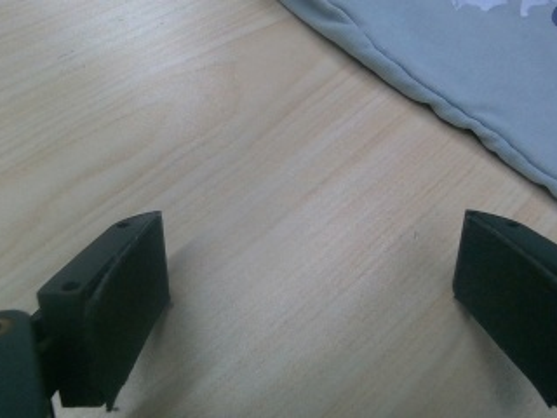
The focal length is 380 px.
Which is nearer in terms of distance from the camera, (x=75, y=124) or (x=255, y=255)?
(x=255, y=255)

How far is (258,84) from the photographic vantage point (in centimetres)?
14.1

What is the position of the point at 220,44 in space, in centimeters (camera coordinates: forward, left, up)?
(15.1, 2.3, 6.6)

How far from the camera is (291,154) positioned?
125 millimetres

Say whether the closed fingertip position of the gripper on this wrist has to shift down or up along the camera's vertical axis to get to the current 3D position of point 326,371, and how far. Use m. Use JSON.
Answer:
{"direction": "down", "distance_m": 0.033}

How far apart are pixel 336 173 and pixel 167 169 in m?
0.05

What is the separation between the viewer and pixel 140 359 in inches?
3.71

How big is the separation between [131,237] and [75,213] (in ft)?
0.17

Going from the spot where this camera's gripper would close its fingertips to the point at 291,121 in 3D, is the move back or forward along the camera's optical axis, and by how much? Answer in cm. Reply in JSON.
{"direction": "forward", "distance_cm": 1.8}

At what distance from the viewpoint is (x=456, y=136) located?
0.426ft

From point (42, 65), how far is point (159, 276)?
11.3 centimetres

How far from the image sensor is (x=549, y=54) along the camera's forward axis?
146 millimetres

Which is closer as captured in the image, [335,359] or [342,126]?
[335,359]

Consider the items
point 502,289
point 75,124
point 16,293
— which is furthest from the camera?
point 75,124

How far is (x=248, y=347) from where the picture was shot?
0.10m

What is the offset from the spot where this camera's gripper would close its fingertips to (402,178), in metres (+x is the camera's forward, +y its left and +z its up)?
(0.008, -0.032, 0.017)

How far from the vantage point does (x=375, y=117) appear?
0.13m

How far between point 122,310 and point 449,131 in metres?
0.12

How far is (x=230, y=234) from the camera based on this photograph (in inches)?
4.38

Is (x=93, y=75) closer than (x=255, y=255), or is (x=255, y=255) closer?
(x=255, y=255)

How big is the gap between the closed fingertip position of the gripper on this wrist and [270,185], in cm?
1.9

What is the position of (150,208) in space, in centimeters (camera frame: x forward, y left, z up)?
(11.5, 3.9, 0.0)

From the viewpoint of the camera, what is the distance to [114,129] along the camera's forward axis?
0.13 meters

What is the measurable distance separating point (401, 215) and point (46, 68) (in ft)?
0.47

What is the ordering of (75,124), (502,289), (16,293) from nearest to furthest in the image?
(502,289)
(16,293)
(75,124)

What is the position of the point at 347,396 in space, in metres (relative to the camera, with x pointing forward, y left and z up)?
(0.091, -0.017, -0.045)

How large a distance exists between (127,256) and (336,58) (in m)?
0.12
